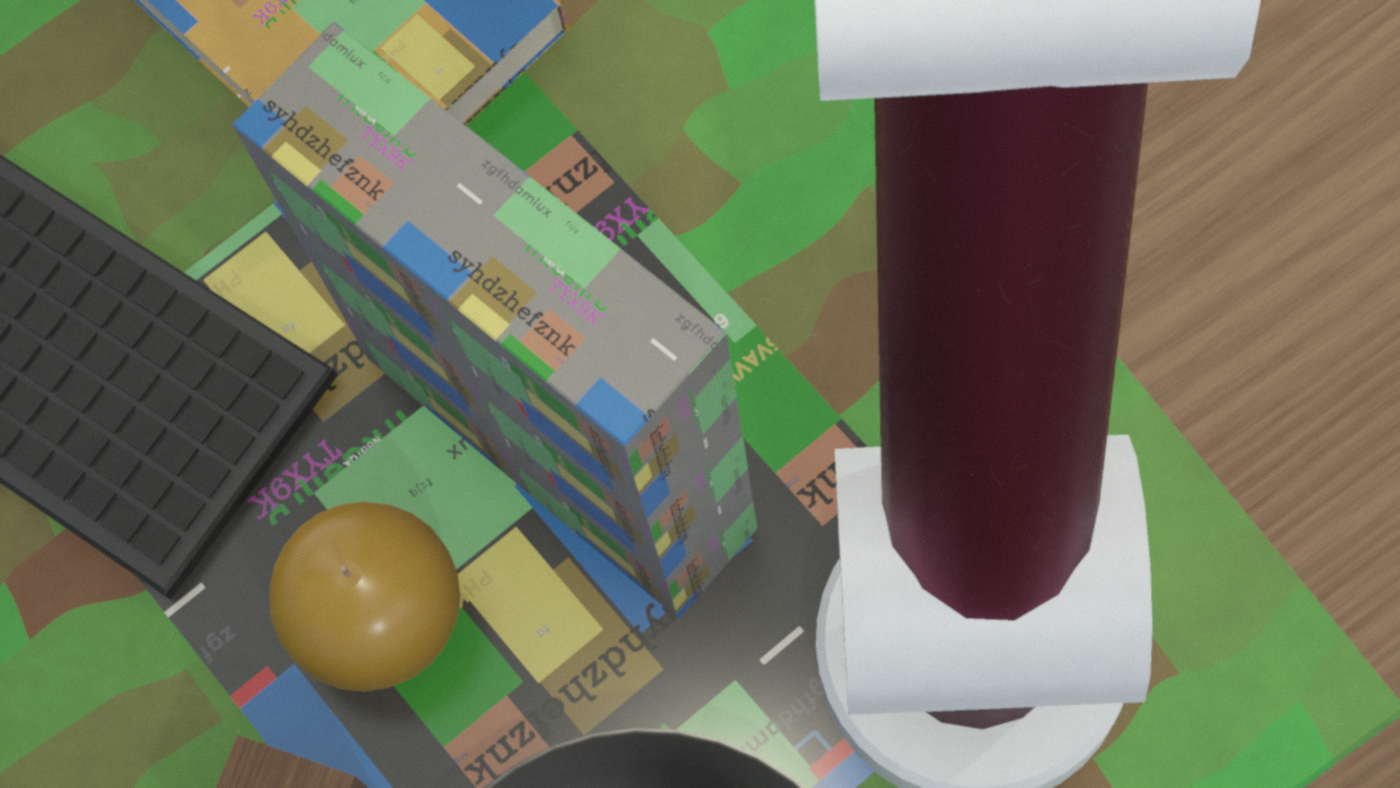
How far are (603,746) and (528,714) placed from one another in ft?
0.152

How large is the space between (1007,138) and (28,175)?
64.8cm

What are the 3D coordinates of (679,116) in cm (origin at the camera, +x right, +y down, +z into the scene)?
(-1.0, -13.5, 119.9)

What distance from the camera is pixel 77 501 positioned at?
1.136 meters

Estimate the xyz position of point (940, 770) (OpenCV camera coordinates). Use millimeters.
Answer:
(103, 161, 1053)

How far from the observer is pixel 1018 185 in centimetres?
71.3

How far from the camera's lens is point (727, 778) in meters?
1.075

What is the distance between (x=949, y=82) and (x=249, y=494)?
569 millimetres

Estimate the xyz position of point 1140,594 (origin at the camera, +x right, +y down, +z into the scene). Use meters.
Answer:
(0.164, 0.074, 0.914)

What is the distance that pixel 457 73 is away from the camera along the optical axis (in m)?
1.180

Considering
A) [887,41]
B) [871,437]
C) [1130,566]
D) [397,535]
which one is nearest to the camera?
[887,41]

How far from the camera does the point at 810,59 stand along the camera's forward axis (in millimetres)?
1204

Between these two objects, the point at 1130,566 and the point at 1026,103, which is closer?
the point at 1026,103

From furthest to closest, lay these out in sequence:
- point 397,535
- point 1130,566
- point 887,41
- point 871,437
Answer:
point 871,437
point 397,535
point 1130,566
point 887,41

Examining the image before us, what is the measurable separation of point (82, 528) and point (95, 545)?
0.010 m

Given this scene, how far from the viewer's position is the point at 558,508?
110.8 centimetres

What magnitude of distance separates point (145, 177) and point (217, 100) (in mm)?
52

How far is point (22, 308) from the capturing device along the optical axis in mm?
1169

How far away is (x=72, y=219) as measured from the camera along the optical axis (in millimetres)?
1185

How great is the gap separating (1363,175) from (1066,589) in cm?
125.0

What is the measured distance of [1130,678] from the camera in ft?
3.050

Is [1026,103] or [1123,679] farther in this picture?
[1123,679]
